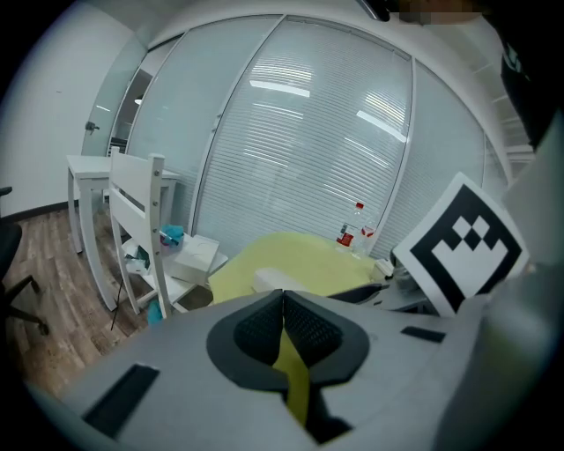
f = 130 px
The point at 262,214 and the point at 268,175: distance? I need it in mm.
226 mm.
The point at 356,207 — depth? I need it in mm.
533 mm.
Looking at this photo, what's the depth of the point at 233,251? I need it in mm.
857 mm.
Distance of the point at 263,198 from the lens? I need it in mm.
751 mm.
